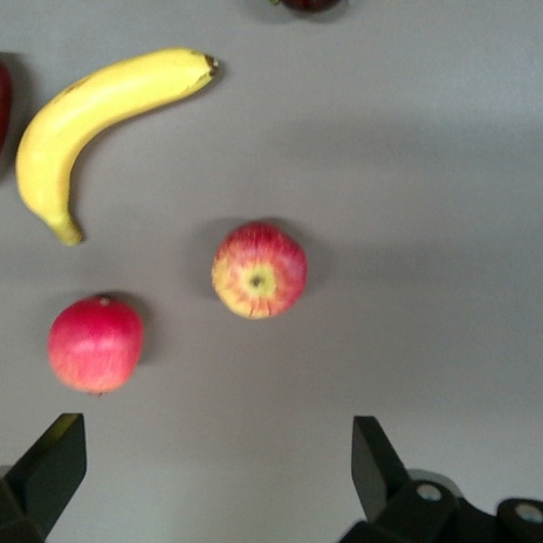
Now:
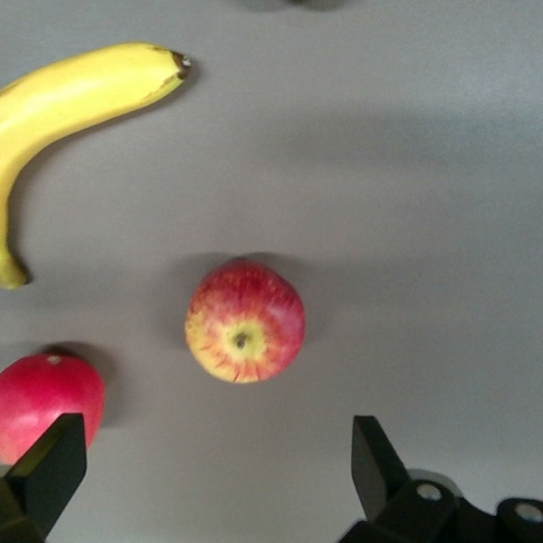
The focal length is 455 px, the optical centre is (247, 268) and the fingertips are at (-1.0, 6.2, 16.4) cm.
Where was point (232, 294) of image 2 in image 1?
[249, 244]
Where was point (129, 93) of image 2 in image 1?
[171, 87]
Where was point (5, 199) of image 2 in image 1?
[69, 171]
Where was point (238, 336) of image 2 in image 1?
[254, 278]
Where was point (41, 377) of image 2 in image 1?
[95, 314]
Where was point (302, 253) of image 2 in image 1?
[306, 218]
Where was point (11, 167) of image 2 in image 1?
[77, 146]
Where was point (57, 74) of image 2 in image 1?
[118, 72]
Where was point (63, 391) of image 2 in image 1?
[113, 325]
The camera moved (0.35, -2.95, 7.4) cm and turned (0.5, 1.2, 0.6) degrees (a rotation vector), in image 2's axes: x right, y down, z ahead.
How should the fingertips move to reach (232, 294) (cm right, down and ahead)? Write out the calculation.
Match in image 1: (249, 244)
Lens distortion: small
With the camera's turn undone = (249, 244) rotated by (-0.5, -1.2, -0.6) degrees = (239, 248)
Shift in y = 248 − 294 = -46 px
Pixels from centre = 248 − 268 = -20 px
Depth = (focal length × move down − pixels from centre × move ahead) ÷ shift = (455 × (-2.95) − (-20) × 7.4) ÷ (-46) = (-1342.25 − (-148)) ÷ (-46) = -1194.25 ÷ (-46) = 26.0 cm
Right of the camera = (x − centre x) × depth ÷ focal length = (232 − 247) × 26.0 ÷ 455 = -0.9 cm
Down from the camera = (y − centre y) × depth ÷ focal length = (294 − 268) × 26.0 ÷ 455 = 1.5 cm
From the fingertips = (right, down, depth) − fingertips = (-0.9, 1.5, 26.0) − (-1.0, 6.2, 16.4) = (0.1, -4.7, 9.6) cm
If I closed now, would that point be between the fingertips? no
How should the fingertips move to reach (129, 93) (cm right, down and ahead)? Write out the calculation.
Match in image 1: (171, 87)
Lens distortion: small
With the camera's turn undone = (171, 87) rotated by (-0.5, -1.2, -0.6) degrees = (160, 92)
Shift in x = 160 − 129 = 31 px
Pixels from centre = 160 − 247 = -87 px
Depth = (focal length × move right − pixels from centre × move ahead) ÷ shift = (455 × 0.35 − (-87) × 7.4) ÷ 31 = (159.25 − (-643.8)) ÷ 31 = 803.05 ÷ 31 = 25.9 cm
Right of the camera ≈ -6.8 cm
Down from the camera ≈ -10.1 cm
From the fingertips = (right, down, depth) − fingertips = (-6.8, -10.1, 25.9) − (-1.0, 6.2, 16.4) = (-5.8, -16.3, 9.5) cm
If I closed now, would that point be between the fingertips? no
